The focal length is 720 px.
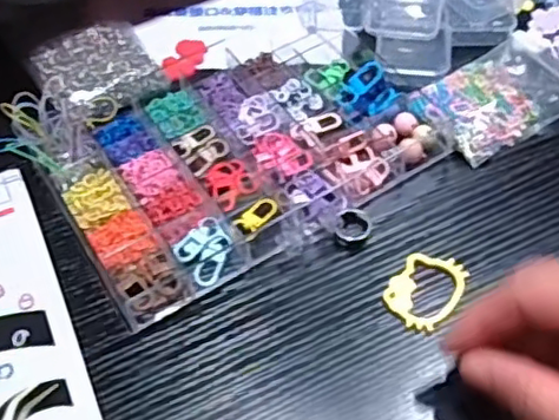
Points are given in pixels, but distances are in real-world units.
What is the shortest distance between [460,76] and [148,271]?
0.727 feet

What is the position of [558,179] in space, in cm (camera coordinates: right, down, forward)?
(15.5, -1.7, 40.8)

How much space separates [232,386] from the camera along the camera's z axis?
347mm

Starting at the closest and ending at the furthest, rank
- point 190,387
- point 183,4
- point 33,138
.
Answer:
point 190,387, point 33,138, point 183,4

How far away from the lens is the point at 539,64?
455 mm

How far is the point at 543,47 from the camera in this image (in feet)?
1.52

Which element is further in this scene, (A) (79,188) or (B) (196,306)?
(A) (79,188)

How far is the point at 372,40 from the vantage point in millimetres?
463

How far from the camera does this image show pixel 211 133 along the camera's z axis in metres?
0.43

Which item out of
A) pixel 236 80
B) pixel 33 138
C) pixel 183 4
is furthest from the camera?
pixel 183 4

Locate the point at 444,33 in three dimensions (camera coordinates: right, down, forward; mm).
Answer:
(105, -112, 465)

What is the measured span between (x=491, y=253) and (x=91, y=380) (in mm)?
213

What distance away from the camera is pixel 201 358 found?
0.36 metres

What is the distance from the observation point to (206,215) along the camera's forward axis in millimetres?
393

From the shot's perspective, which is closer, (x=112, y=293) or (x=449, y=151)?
(x=112, y=293)

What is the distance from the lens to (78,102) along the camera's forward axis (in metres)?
0.44

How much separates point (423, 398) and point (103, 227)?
0.19 m

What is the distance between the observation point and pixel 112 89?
1.464 feet

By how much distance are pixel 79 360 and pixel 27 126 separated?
0.14 metres

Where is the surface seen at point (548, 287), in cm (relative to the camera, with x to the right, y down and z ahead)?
(10.3, 3.0, 27.9)

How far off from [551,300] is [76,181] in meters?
0.26

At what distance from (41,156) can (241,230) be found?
4.77 inches
